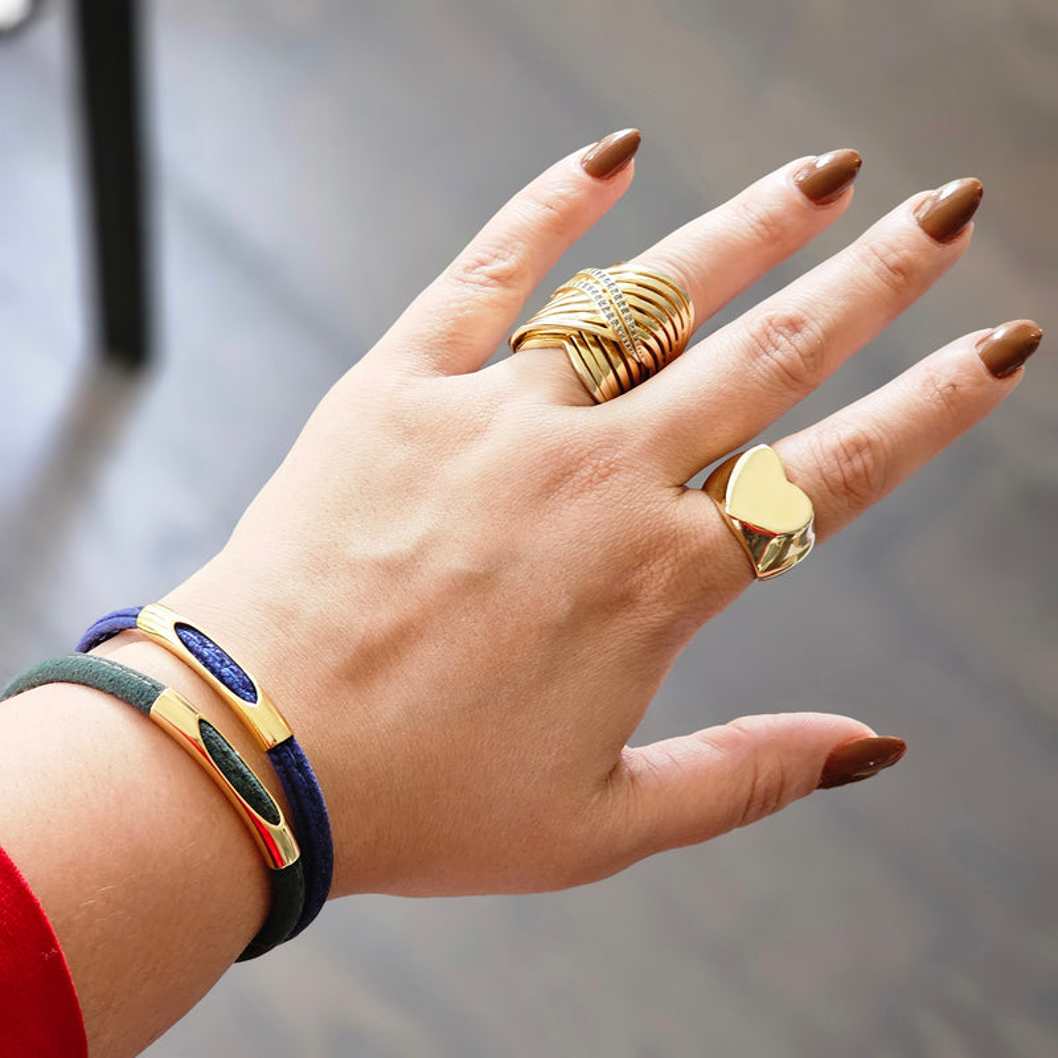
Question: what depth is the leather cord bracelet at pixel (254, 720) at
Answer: 0.338m.

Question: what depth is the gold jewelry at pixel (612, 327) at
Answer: 0.378m.

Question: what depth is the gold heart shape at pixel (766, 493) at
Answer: 0.364m.

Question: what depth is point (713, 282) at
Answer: 0.394m.

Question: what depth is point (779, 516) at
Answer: 0.362m.

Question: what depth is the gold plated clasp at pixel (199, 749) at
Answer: 0.331m.

